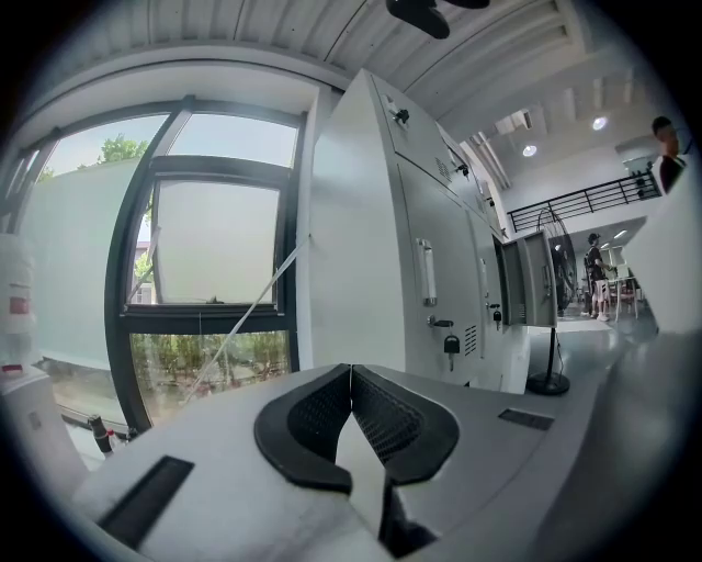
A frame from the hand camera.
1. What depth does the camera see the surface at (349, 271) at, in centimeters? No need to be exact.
34
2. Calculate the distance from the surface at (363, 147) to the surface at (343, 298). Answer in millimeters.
332
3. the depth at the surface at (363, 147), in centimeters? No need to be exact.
30
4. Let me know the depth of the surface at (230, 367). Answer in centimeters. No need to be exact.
90
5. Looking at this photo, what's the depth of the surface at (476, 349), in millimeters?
338
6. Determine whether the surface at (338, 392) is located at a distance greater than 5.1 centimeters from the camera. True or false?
True.
